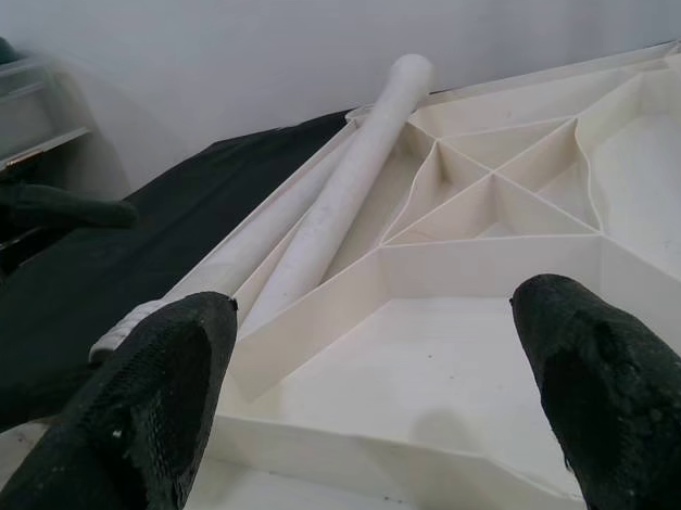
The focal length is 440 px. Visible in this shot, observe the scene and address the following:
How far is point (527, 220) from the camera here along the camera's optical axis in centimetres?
24.7

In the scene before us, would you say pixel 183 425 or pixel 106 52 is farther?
pixel 106 52

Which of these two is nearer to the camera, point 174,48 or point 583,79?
point 583,79

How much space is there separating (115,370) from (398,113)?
15.46 inches

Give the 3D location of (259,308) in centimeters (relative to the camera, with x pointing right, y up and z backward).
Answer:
(-4.3, -2.8, -23.2)

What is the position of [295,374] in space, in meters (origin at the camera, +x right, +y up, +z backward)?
(-0.021, -0.057, -0.210)

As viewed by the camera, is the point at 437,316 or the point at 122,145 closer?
the point at 437,316

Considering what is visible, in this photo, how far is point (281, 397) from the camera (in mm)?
199

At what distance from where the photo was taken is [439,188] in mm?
326

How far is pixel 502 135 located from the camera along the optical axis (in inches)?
13.03

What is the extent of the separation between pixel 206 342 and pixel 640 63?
1.373ft

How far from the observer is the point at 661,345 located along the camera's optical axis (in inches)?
2.66

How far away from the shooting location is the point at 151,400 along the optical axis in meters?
0.07

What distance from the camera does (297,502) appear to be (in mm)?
159

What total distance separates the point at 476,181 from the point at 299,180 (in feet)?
0.48

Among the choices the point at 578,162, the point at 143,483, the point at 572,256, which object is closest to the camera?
the point at 143,483

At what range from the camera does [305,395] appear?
0.20 metres

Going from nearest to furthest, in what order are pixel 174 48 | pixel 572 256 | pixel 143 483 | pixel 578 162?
pixel 143 483
pixel 572 256
pixel 578 162
pixel 174 48

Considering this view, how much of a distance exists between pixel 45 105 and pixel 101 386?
0.98 m

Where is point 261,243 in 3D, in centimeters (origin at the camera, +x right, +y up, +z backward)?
(-5.3, 0.8, -29.5)

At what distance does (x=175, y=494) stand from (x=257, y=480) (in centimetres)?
11.3

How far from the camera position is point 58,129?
2.791 feet
